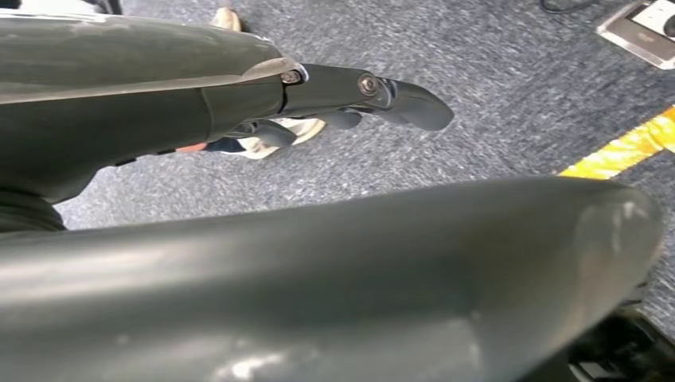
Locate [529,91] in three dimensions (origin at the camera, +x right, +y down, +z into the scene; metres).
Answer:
(0.303, -0.162, 0.540)

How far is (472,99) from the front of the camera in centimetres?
57.0

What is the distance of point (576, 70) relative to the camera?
0.514 meters

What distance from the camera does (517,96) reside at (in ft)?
1.791

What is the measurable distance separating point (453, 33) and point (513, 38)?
3.64 inches

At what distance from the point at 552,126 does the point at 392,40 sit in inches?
11.82

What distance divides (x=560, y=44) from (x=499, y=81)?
0.319 ft

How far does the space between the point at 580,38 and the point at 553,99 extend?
0.303 feet

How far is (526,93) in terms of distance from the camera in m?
0.542

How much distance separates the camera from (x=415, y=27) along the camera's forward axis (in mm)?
595

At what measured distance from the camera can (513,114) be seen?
55.2 centimetres

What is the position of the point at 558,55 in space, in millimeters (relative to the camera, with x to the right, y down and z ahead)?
(338, -212, 522)

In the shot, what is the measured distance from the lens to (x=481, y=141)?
574 mm

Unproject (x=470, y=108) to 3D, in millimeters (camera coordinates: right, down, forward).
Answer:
(222, -142, 573)

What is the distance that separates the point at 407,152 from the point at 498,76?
0.624 feet

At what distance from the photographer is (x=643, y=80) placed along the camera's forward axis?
0.477 meters

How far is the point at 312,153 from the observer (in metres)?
0.703

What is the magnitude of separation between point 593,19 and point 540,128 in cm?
16.8
